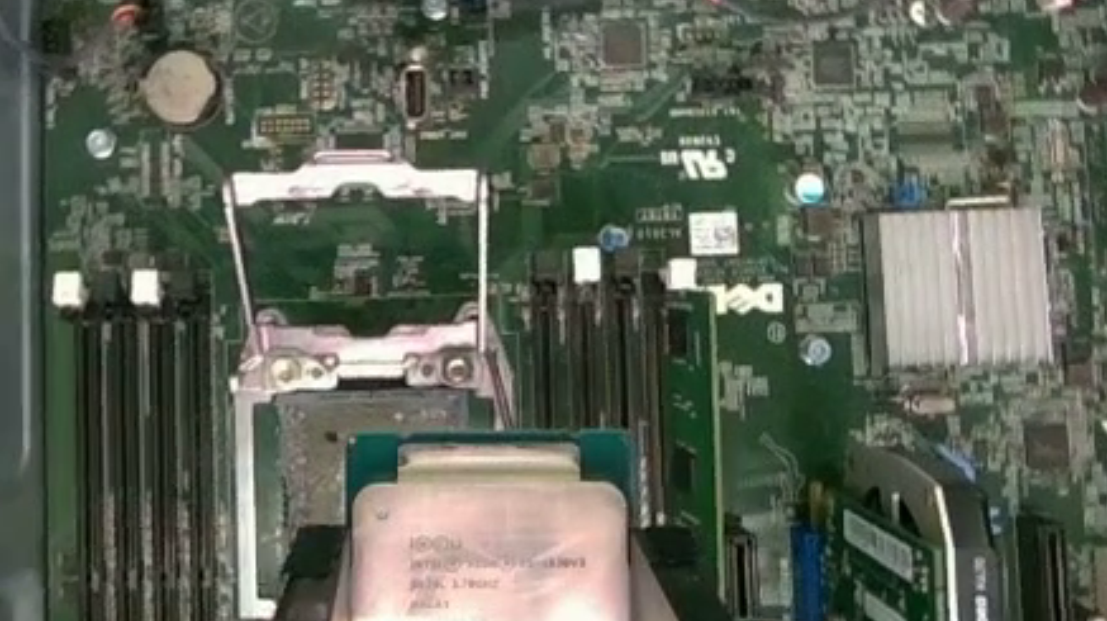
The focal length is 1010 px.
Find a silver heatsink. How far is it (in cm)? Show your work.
Position in the image: (958, 275)
Edge pixels: (869, 294), (1046, 283)
Size in pixels = sqrt((1046 - 869)^2 + (294 - 283)^2) = 177 px
Real size: about 4.6 cm
Depth = focal length * real size / size in pixels = 1010 * 4.6 / 177 = 26.2 cm
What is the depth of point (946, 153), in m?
0.275
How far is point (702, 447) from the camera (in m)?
0.243
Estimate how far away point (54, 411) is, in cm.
27.2
